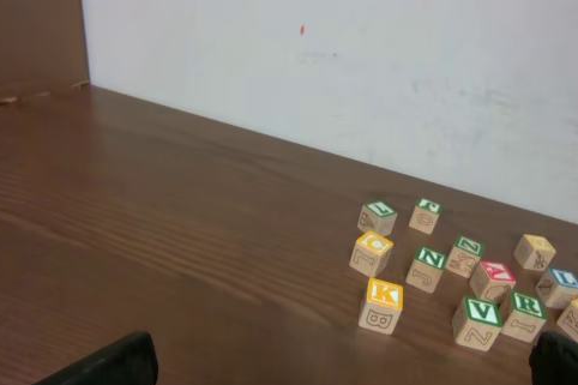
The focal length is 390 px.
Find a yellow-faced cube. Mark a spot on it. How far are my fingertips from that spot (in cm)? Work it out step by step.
Where the fingertips would meet: at (336, 354), depth ≈ 9.5 cm
Yellow-faced cube: at (534, 252), depth ≈ 44.7 cm
Ahead = object depth - fingertip depth = 44.7 - 9.5 = 35.2 cm
Right of the fingertips ≈ 22.4 cm
Down from the fingertips ≈ 0.7 cm
Straight-line distance = √(ahead² + right² + down²) = √(35.2² + 22.4² + 0.7²) = 41.7 cm
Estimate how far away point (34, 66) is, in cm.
55.5
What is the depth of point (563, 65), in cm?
50.9
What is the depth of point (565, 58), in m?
0.51
